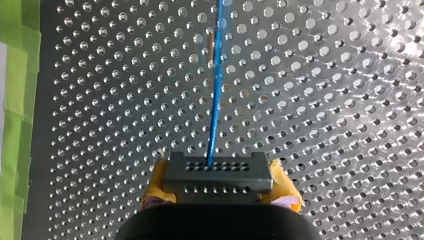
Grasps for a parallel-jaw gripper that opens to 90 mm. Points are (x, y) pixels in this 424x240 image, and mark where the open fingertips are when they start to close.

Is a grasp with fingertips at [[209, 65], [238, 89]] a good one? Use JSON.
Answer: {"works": true}

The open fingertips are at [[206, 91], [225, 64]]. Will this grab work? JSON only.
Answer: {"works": true}

